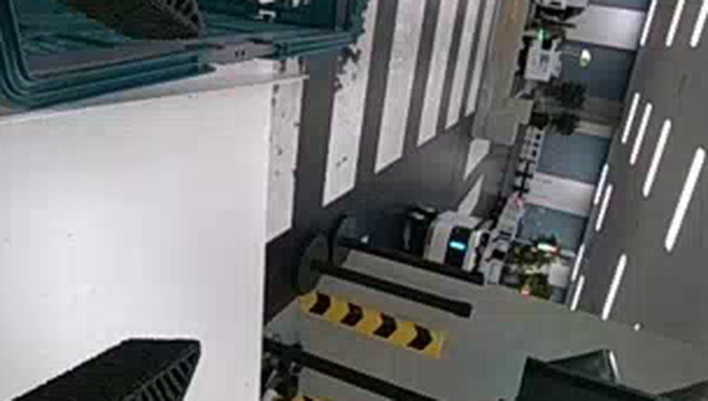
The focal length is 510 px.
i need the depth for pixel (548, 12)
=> Approx. 9.01 m.
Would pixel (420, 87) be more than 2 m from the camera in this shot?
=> Yes.
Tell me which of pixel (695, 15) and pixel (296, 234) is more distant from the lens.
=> Pixel (695, 15).
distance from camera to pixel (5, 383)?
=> Approx. 0.40 m.
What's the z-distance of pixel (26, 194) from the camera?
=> Approx. 0.37 m.
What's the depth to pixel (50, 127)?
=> Approx. 0.37 m.
